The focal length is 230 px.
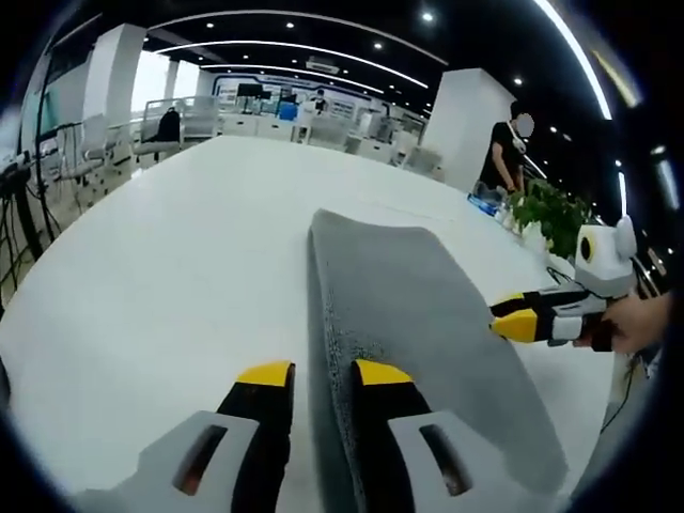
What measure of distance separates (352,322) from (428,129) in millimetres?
4228

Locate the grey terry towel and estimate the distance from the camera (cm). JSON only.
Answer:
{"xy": [428, 320], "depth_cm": 16.6}

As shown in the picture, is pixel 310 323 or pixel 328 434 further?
pixel 310 323

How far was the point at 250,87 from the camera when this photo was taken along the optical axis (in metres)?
4.05

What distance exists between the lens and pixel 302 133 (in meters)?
2.39

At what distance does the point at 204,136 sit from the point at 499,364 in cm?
284.8

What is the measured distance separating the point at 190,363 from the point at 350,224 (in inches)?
8.39

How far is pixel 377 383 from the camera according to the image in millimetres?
82

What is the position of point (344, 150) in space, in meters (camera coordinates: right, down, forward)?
(0.146, -1.298, 2.478)

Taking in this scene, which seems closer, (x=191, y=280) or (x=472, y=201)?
(x=191, y=280)

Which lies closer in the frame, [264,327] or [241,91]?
[264,327]

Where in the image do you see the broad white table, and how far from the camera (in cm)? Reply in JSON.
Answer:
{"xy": [160, 267], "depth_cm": 15.9}

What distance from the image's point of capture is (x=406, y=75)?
3754 mm

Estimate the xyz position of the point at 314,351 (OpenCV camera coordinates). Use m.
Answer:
(-0.012, 0.062, 0.143)

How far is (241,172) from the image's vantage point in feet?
1.32

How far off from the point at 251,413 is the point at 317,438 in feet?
0.19

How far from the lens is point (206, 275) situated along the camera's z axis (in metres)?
0.17

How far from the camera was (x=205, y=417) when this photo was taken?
0.163ft

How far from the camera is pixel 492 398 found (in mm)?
108

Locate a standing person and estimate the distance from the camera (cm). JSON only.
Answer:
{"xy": [507, 144], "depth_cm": 114.9}
